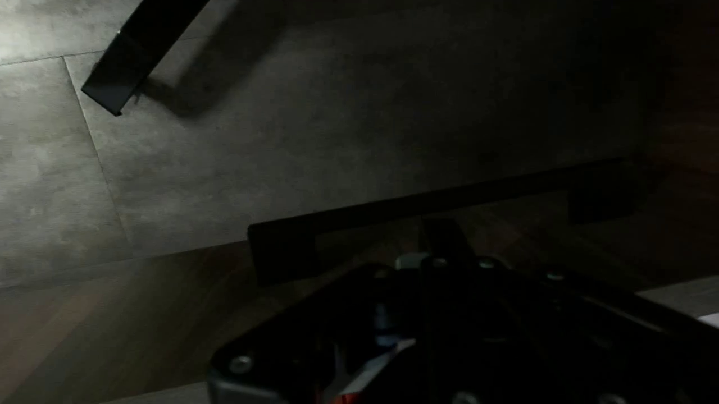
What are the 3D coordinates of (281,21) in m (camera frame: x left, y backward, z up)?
(0.180, -0.916, 0.406)

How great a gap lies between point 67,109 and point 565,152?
120.6cm

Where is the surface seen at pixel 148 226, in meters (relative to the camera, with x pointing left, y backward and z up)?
(0.529, -1.021, -0.058)

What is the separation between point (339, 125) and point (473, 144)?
0.35 metres

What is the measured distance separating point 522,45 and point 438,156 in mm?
329

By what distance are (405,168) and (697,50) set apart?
669mm

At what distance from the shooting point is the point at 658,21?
0.97 m

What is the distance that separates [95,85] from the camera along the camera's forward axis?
2.547 ft

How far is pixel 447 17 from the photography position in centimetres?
95.5

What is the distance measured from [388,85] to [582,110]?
0.51m

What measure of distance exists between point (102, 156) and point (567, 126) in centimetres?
114.0

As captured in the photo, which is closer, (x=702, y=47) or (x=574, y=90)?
(x=702, y=47)

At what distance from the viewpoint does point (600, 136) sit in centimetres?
108.1

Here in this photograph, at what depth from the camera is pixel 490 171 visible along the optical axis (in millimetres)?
1082

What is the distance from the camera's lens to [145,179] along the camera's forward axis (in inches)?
38.80

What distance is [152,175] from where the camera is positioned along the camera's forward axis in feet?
3.23

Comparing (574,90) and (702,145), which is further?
(574,90)

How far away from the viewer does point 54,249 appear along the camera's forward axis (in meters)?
1.01

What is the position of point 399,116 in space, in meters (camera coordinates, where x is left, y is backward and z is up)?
(-0.092, -1.014, 0.215)

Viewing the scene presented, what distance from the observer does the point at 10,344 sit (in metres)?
0.67
